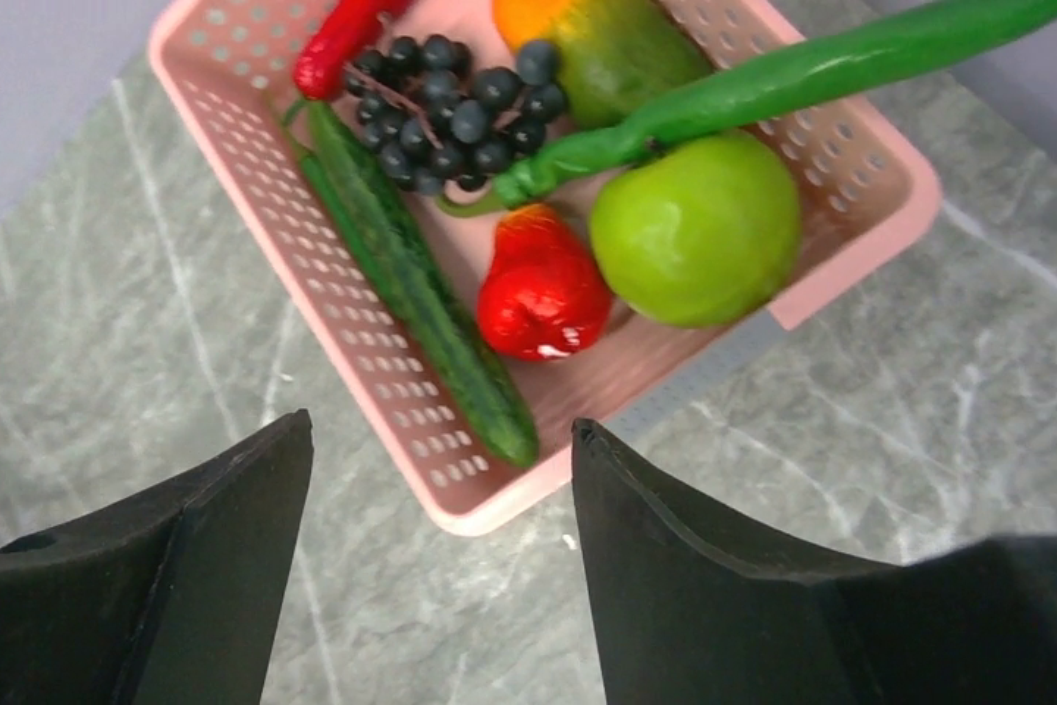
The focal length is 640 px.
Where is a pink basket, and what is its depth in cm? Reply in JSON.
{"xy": [228, 43], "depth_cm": 33.7}
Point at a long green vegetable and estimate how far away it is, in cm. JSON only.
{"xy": [928, 37], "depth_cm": 18.1}
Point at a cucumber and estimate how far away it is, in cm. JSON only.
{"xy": [370, 213], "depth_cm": 32.4}
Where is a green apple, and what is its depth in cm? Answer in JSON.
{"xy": [695, 219], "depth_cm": 23.0}
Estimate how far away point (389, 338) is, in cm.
31.1
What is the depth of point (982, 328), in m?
0.26
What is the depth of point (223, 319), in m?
0.40
